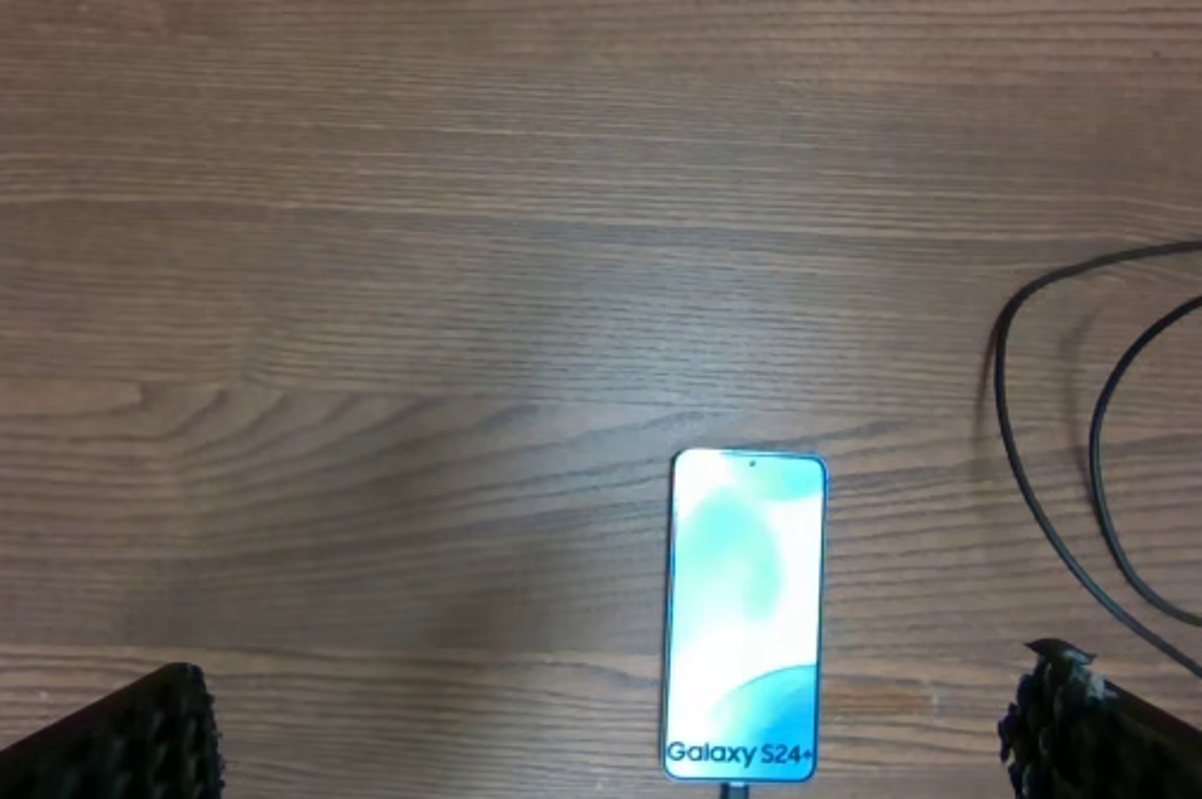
- required jaw opening for the phone: 73 mm
- the phone long side: 157 mm
- lens-to-phone distance: 375 mm
